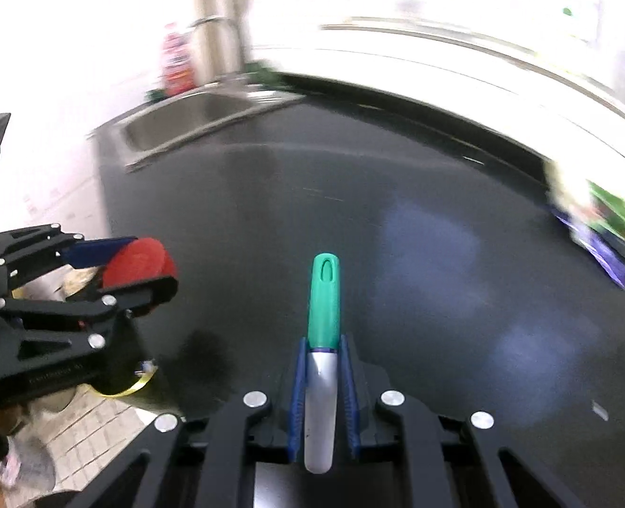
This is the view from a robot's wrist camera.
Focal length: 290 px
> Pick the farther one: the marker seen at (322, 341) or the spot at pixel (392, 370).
the spot at pixel (392, 370)
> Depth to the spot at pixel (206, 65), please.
32.3 inches
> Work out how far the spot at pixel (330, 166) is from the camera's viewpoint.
14.1 inches
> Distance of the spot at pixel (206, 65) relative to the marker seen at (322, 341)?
41.8 inches
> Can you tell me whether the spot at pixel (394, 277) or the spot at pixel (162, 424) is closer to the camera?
the spot at pixel (162, 424)
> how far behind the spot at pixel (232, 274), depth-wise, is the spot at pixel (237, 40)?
17.9 inches
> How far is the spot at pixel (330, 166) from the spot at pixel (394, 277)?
7.4 inches
